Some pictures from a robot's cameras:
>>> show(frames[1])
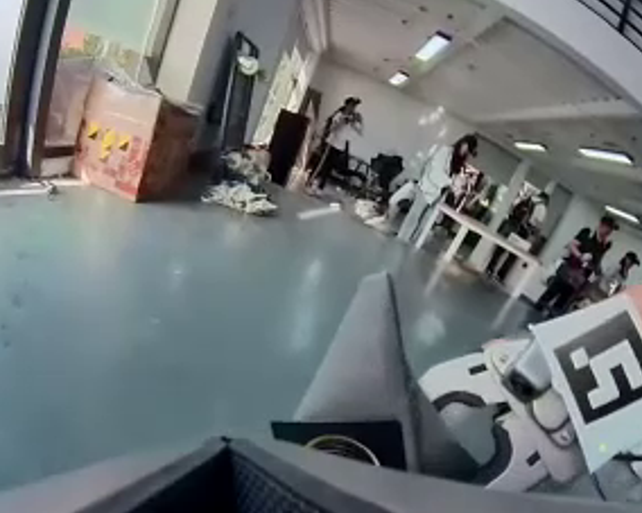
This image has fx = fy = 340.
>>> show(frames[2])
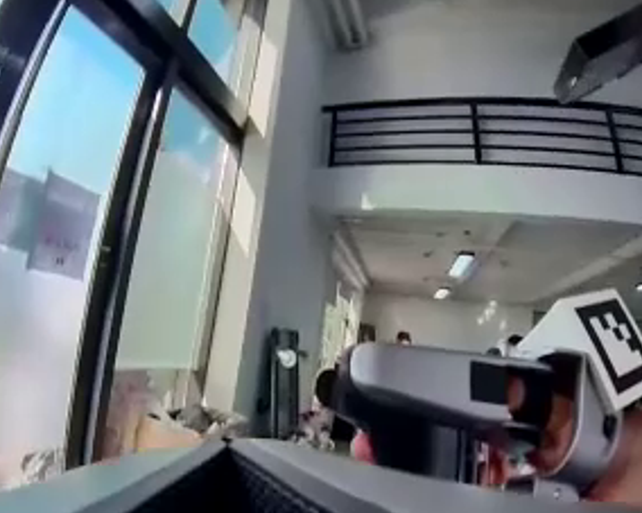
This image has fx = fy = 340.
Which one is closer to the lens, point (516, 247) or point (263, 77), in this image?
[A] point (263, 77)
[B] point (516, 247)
A

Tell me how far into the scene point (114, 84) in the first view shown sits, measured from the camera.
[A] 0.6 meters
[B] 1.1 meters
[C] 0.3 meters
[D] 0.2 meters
B

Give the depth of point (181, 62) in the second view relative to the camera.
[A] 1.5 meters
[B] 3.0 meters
A

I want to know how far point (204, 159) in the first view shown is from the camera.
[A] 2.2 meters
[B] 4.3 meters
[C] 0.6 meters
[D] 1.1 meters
A

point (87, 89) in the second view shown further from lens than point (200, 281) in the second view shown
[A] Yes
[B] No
B

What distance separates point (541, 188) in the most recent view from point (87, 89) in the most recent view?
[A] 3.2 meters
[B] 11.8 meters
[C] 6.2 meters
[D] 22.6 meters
A

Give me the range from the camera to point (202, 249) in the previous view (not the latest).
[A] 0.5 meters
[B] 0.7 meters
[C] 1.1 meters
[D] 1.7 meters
C

